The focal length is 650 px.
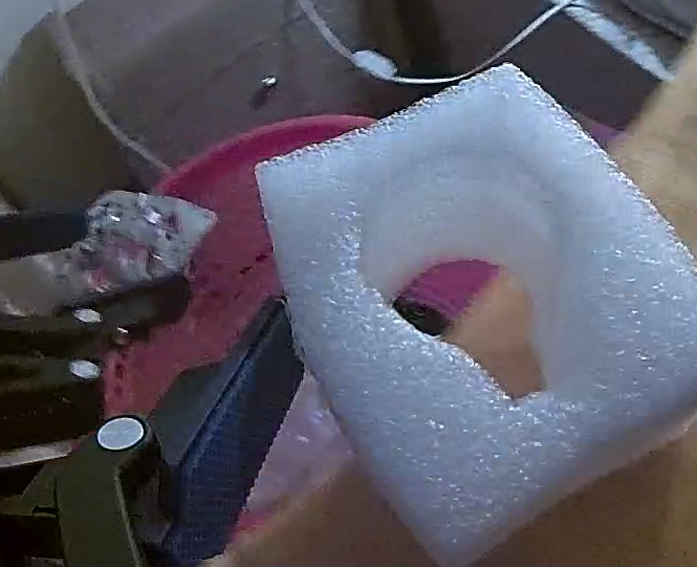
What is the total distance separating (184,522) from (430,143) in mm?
81

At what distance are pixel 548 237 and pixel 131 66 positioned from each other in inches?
29.74

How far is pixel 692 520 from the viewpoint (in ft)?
0.370

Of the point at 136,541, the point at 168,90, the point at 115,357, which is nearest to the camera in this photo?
the point at 136,541

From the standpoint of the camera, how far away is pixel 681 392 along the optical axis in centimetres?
8.8

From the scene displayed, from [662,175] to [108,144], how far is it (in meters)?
1.131

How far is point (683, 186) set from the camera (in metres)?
0.152

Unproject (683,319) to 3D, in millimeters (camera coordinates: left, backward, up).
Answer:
(-51, -91, -7)

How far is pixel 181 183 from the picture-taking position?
333 millimetres

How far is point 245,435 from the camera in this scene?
9.6 centimetres

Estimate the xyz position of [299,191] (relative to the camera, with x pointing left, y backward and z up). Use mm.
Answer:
(9, -120, 17)

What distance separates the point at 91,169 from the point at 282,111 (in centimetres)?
46.0

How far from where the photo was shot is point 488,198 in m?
0.114

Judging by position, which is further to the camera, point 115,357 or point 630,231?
point 115,357

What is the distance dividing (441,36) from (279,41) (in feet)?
0.813

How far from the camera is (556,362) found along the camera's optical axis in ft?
0.313

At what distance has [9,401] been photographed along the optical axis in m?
0.150

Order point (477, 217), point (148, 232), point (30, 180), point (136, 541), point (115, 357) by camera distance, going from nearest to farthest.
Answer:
point (136, 541) → point (477, 217) → point (148, 232) → point (115, 357) → point (30, 180)

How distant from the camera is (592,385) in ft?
0.300

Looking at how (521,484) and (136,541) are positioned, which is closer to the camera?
(136,541)

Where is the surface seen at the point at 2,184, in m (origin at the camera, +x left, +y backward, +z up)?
(0.604, -0.993, 0.130)

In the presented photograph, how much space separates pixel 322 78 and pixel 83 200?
1.839 feet

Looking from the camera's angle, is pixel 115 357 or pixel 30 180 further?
pixel 30 180
